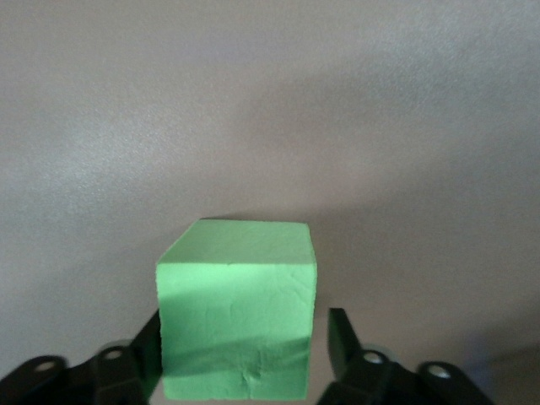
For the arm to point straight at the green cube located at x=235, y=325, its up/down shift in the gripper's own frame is 2.0 cm up.
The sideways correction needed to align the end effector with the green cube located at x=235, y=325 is 0.4 cm left.
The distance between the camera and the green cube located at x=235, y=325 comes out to 12.5 cm.
